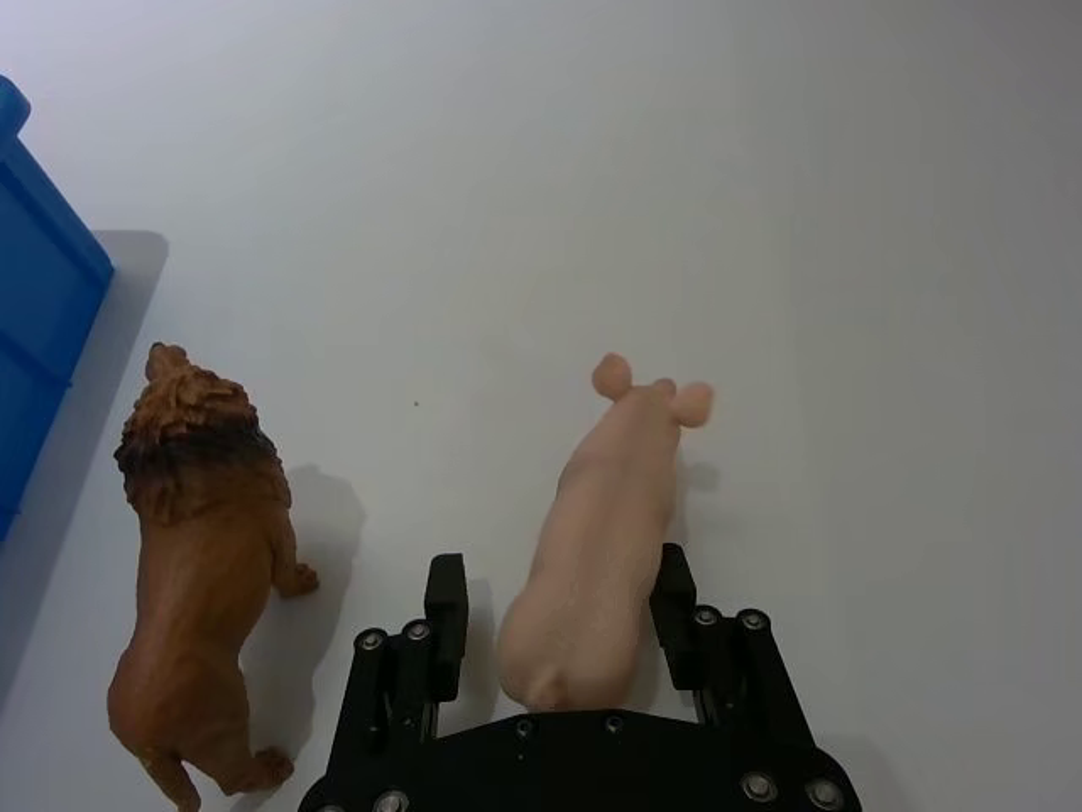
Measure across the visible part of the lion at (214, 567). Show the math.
Physical span ~ 8.6 cm
Endpoints: (209, 776), (220, 377)
Apparent span = sqrt((220 - 209)**2 + (776 - 377)**2) = 399 px
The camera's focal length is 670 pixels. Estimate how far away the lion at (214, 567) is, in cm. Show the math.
Distance from the camera = focal length * physical span / apparent span = 670 * 8.6 / 399 = 14.4 cm
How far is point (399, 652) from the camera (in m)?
0.144
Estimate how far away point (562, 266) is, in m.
0.254
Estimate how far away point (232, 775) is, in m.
0.147
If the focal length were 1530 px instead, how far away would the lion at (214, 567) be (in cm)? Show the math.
Distance from the camera = focal length * physical span / apparent span = 1530 * 8.6 / 399 = 33.0 cm
